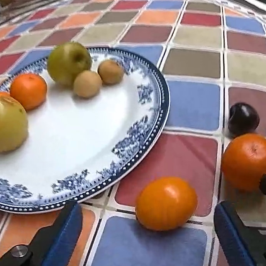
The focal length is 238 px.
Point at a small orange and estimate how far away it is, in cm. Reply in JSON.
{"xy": [166, 203], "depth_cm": 13.1}
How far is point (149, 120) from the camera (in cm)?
19.1
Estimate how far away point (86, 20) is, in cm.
39.2
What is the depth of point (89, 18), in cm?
39.7
